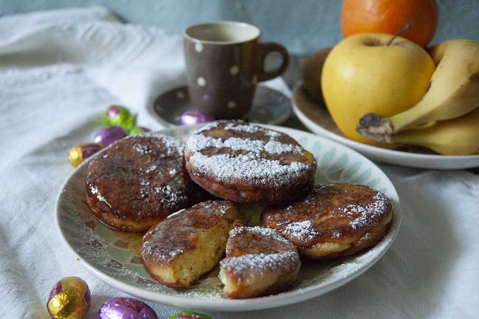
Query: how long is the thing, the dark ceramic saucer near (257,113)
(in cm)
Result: roughly 13.0 centimetres
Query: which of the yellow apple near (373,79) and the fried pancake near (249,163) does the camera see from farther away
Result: the yellow apple
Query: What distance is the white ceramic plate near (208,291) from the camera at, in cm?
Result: roughly 41.2 centimetres
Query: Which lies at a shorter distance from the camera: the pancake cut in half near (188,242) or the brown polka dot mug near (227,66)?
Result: the pancake cut in half
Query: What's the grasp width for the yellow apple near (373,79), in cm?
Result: roughly 8.6 centimetres
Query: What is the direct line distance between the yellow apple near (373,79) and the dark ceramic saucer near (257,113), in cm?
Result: roughly 14.7 centimetres
